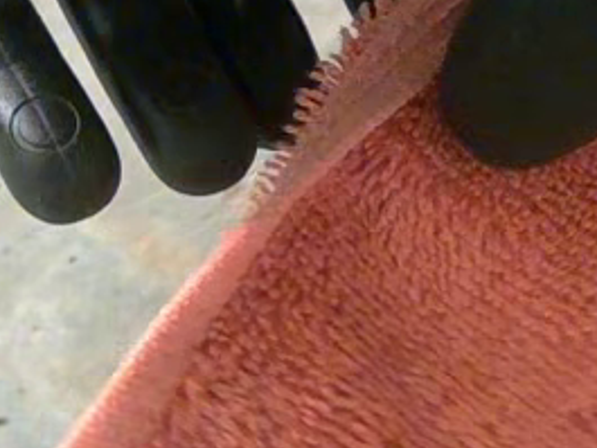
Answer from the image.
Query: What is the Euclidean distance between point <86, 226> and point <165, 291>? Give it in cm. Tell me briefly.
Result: Estimated: 6.5 cm.
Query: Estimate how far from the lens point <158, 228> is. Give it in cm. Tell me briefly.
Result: Estimated at 54.9 cm.
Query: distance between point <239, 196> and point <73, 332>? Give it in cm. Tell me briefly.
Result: About 13.4 cm.
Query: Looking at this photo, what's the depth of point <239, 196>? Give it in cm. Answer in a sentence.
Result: The camera is 54.6 cm from point <239, 196>.
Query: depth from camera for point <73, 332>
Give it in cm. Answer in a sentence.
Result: It's 55.0 cm away.
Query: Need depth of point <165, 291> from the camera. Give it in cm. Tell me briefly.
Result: Approximately 54.7 cm.
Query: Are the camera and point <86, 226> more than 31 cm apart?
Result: Yep.
